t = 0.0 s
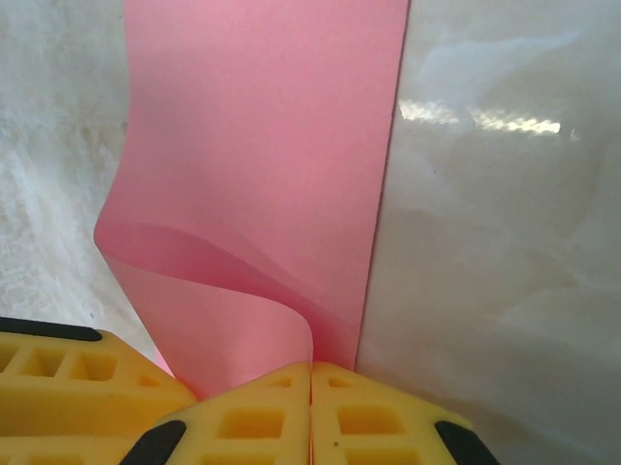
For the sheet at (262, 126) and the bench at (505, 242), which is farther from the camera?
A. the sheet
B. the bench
A

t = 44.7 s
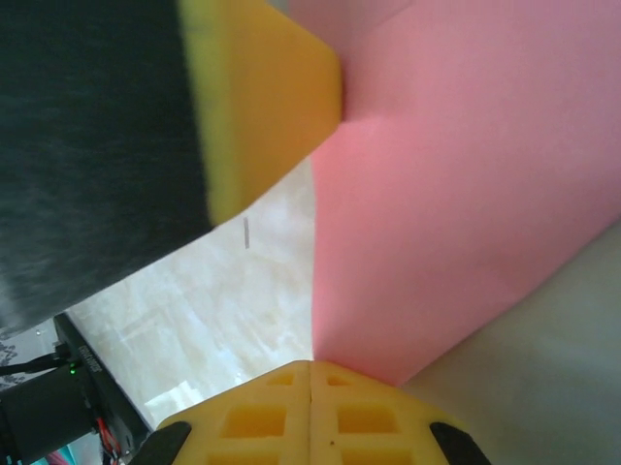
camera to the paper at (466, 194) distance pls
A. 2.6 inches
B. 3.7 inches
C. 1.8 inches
A

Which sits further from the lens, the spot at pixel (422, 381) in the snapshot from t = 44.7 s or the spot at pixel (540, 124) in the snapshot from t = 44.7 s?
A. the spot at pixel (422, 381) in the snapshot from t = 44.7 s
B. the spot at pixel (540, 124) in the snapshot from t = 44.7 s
A

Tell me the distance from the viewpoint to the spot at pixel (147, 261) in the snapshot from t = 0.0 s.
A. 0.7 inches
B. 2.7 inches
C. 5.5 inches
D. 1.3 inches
C

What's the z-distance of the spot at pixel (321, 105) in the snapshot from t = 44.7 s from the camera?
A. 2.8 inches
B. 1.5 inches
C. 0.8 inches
A

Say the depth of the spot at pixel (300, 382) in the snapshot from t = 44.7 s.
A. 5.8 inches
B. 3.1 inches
B

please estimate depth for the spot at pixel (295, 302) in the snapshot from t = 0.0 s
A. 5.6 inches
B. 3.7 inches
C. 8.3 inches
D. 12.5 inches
B

